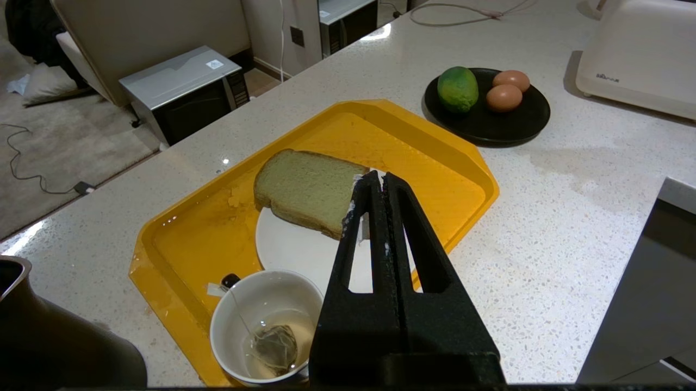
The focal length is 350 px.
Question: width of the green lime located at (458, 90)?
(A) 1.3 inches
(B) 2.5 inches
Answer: B

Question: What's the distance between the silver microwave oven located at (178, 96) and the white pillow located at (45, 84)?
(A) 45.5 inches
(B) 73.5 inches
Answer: A

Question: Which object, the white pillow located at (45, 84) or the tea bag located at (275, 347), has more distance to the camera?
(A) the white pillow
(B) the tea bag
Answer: A

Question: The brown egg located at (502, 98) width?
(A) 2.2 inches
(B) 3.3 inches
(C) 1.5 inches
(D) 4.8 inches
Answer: A

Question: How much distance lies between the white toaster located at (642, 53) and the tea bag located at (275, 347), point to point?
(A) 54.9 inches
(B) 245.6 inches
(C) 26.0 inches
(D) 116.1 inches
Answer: C

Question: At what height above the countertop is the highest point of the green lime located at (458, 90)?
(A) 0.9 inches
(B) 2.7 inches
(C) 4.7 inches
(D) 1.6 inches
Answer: B

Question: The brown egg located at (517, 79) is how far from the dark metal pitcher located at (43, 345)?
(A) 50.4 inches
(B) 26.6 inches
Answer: B

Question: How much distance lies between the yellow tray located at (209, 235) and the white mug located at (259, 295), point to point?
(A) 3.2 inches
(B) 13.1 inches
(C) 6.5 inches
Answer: C

